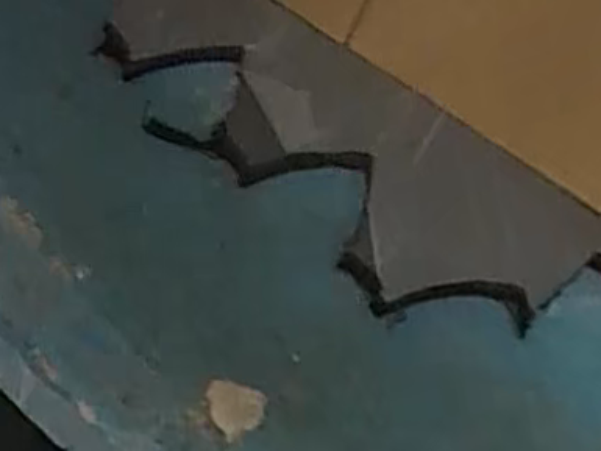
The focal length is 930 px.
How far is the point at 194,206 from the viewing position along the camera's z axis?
1.50 m

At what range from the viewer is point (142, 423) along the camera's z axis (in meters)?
1.28

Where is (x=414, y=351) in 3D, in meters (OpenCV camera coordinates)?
(0.155, 0.179, 1.394)

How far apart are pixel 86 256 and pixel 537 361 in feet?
2.22

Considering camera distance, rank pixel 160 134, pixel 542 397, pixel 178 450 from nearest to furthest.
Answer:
pixel 178 450 → pixel 542 397 → pixel 160 134

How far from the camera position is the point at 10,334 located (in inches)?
51.76

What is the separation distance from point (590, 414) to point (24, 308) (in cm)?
81.0

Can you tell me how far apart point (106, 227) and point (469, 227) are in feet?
1.84

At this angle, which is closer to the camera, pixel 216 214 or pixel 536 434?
pixel 536 434

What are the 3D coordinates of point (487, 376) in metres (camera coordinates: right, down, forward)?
(0.254, 0.211, 1.394)

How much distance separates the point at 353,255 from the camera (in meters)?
1.45

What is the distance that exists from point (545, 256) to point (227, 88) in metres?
0.59

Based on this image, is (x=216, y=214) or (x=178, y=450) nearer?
(x=178, y=450)

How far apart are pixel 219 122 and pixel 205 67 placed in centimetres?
15.4

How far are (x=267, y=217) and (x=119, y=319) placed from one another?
29.2 cm

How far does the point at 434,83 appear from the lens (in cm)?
174.2

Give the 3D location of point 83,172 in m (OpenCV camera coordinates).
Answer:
(-0.364, -0.089, 1.526)

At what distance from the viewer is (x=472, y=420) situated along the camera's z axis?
1.34 m

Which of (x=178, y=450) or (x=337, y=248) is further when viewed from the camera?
(x=337, y=248)

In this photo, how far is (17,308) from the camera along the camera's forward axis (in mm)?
1343

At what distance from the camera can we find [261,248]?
1.48m

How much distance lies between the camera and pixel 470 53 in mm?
1661

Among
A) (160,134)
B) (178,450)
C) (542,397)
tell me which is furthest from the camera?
(160,134)
